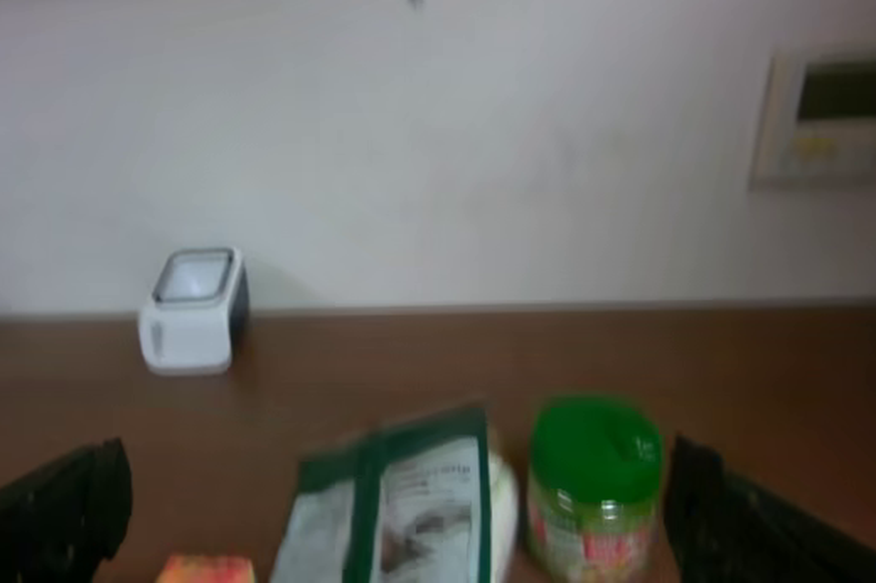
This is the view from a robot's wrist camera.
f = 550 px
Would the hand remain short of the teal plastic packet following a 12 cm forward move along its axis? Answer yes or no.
yes

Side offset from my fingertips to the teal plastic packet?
right 0.3 cm

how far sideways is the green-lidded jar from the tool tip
right 11.0 cm

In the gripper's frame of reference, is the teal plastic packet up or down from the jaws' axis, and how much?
down 17.0 cm

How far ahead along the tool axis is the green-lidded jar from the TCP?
about 15.3 cm

